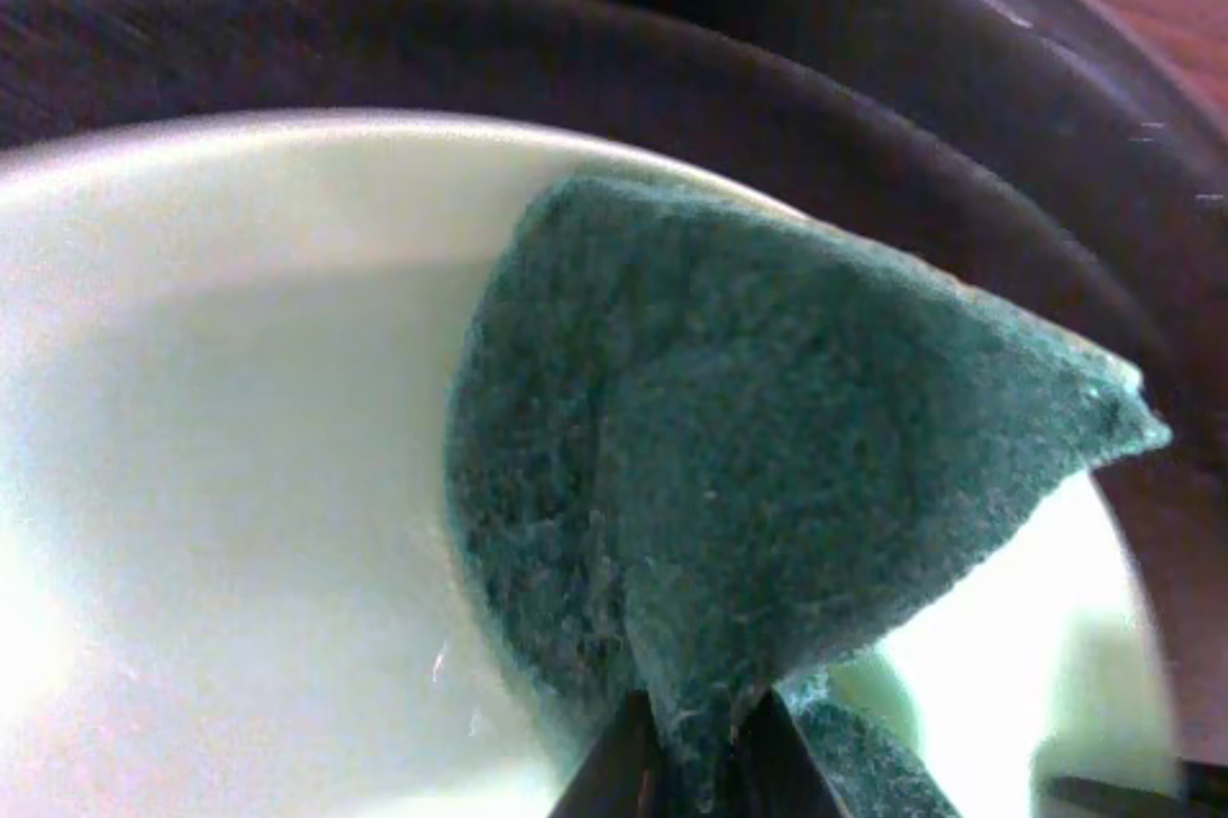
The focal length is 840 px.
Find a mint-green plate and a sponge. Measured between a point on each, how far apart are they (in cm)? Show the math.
Mint-green plate: at (180, 491), depth ≈ 8.9 cm
Sponge: at (752, 491), depth ≈ 10.1 cm
Difference across the image ≈ 6.2 cm
Depth difference = 10.1 - 8.9 = 1.2 cm
Straight-line distance = √(difference across the image² + depth difference²) = √(6.2² + 1.2²) = 6.3 cm
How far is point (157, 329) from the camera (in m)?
0.087
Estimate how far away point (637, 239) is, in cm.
10.6
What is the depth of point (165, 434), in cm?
8.8
